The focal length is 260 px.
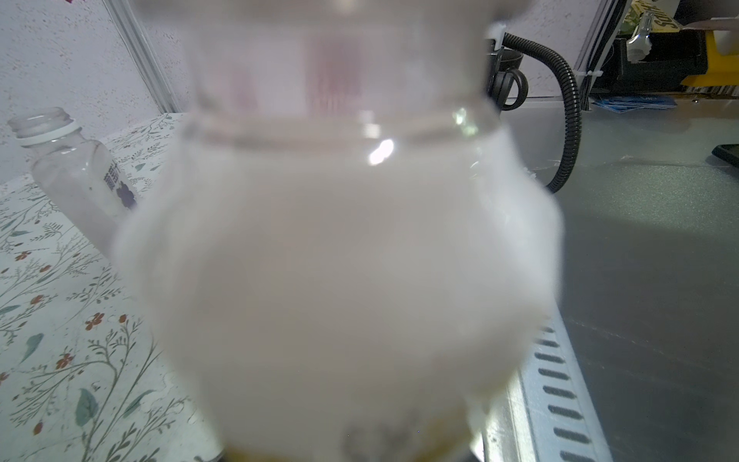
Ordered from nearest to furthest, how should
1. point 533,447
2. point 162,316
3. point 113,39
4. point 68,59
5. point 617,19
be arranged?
point 533,447, point 162,316, point 617,19, point 68,59, point 113,39

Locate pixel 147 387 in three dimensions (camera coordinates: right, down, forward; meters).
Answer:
(-0.159, 0.117, 0.202)

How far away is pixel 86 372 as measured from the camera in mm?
215

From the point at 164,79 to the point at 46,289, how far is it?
63.2cm

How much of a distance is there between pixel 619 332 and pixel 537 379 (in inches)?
3.09

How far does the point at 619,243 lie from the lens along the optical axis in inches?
9.82

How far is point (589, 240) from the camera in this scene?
0.256 metres

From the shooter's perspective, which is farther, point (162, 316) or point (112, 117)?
point (112, 117)

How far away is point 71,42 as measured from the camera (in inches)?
22.15

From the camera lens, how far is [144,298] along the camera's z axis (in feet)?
0.846

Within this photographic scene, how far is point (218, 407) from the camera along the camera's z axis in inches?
7.72

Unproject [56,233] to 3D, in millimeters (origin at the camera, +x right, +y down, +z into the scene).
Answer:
(-417, 7, 364)

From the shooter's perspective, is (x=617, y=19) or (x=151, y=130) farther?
(x=151, y=130)

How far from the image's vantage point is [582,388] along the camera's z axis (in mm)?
170

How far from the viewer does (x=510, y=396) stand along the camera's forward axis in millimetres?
171

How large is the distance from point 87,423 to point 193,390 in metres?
0.073

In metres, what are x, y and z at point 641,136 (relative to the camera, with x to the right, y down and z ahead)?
(0.433, -0.128, 0.386)

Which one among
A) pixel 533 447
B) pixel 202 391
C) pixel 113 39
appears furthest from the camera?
pixel 113 39

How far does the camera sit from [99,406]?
0.195 meters

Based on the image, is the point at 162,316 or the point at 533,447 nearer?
the point at 533,447

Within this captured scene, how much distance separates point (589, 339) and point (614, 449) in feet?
0.211

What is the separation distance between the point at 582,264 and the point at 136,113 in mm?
969
